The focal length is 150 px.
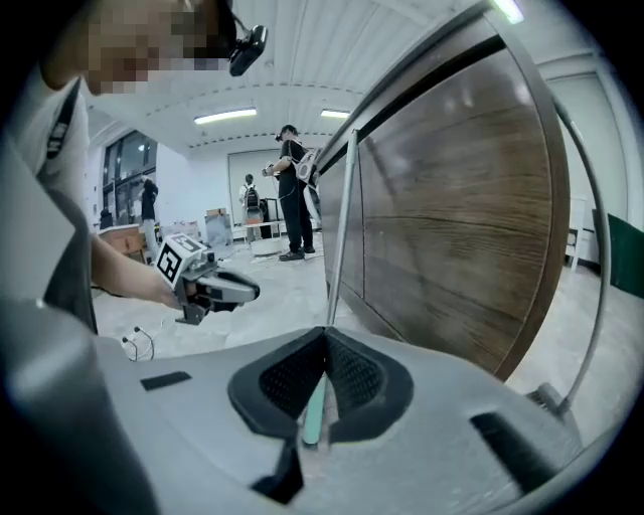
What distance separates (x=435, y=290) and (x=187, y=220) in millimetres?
5556

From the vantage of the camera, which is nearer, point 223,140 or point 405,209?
point 405,209

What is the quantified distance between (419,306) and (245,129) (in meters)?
4.96

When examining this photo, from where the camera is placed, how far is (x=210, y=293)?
0.22m

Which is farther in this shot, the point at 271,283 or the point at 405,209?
the point at 271,283

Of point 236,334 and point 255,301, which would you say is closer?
point 236,334

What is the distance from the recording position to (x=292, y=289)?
106.6cm

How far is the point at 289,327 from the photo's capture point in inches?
26.70

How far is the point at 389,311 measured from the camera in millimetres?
340

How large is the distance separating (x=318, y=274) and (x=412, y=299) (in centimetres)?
107.6

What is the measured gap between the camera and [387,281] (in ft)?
1.11

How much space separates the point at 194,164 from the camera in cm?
334.6

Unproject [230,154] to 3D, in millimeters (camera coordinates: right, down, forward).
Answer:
(-2767, -2961, 3655)

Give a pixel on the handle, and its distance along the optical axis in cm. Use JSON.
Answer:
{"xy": [342, 221], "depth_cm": 33.2}

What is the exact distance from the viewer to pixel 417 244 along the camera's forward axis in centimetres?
24.3

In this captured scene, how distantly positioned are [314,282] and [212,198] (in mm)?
4555

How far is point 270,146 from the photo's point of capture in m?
3.81

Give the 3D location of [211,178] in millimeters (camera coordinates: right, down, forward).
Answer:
(-3315, -2222, 3644)
